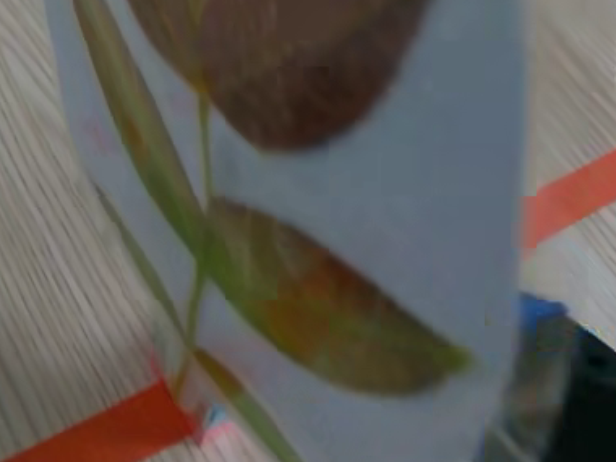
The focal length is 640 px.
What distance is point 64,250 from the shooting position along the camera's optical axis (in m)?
0.213

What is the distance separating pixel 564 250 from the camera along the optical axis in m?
0.264

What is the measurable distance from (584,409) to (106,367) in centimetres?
15.3

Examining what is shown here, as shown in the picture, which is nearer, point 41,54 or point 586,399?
point 586,399

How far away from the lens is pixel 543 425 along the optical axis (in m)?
0.089

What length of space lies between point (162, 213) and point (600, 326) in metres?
0.201

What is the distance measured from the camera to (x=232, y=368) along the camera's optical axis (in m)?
0.108

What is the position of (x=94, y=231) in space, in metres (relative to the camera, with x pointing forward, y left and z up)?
(0.219, 0.076, 0.000)

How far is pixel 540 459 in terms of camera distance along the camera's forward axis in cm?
9.0

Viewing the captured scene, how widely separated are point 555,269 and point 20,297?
0.199 meters

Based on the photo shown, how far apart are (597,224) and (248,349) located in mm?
218

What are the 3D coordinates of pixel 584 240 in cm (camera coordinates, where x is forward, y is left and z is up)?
(26.8, -11.0, -0.4)

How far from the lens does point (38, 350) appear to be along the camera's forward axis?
0.193 m

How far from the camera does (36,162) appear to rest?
0.227m

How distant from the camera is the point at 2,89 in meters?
0.240

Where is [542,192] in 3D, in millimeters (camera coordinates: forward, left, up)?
(277, -96, 16)

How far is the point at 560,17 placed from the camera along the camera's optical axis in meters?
0.339

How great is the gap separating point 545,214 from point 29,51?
22.1 cm

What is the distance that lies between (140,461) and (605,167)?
230 mm
